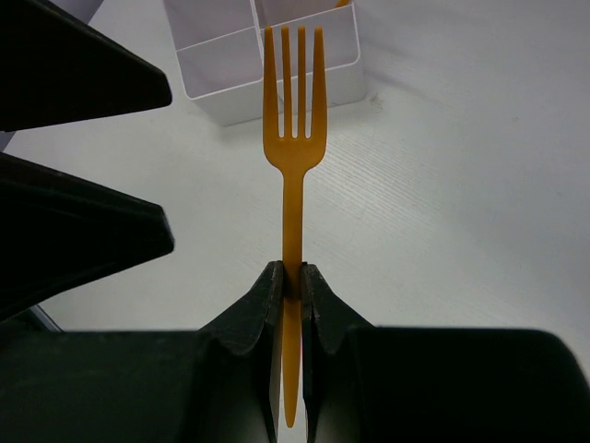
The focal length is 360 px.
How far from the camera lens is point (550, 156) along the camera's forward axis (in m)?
0.340

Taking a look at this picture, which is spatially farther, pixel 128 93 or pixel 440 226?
pixel 440 226

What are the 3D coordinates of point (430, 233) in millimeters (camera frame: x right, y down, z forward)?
(137, 14, 357)

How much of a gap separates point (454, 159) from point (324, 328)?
1.104 ft

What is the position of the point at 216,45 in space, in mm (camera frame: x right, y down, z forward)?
(-79, -182, 377)

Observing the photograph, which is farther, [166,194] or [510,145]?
[166,194]

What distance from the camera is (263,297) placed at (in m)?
0.103

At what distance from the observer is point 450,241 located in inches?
13.79

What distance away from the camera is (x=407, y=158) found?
1.243 feet

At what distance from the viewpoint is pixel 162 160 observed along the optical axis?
47.0 cm

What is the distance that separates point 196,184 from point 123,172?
0.380ft

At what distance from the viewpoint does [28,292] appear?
82 millimetres

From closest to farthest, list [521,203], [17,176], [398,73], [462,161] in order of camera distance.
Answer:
1. [17,176]
2. [521,203]
3. [462,161]
4. [398,73]

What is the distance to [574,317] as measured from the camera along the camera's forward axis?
1.012 feet

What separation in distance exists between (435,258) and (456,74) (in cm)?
19.8

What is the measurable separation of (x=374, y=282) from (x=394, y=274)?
2.1 centimetres

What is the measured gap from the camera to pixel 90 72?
0.129 m

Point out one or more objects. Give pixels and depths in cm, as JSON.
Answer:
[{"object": "orange fork", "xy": [293, 138], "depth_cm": 12.8}, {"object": "white compartment tray", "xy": [221, 97], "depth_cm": 38.7}]
